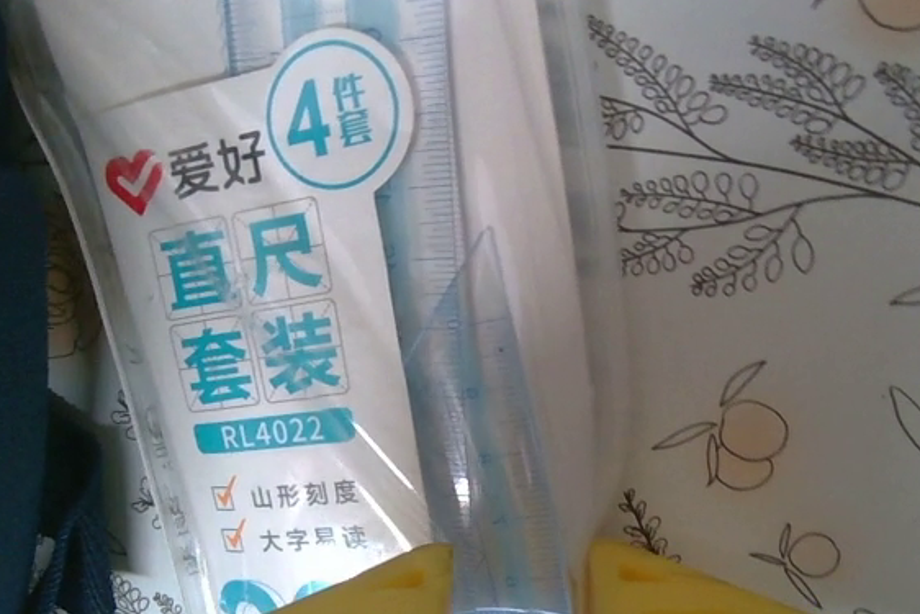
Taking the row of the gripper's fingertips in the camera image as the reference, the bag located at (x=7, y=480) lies above it.
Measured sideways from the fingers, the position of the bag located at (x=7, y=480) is 7.1 centimetres left.
